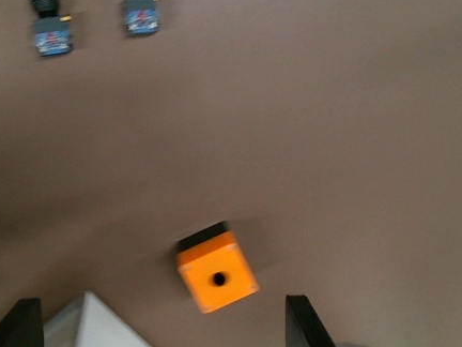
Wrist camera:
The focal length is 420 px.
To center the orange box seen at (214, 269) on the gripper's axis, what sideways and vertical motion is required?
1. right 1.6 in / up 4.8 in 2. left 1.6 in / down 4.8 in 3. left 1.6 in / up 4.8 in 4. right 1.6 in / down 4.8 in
4

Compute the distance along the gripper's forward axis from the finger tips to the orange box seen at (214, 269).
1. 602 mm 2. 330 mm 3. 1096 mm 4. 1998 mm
2

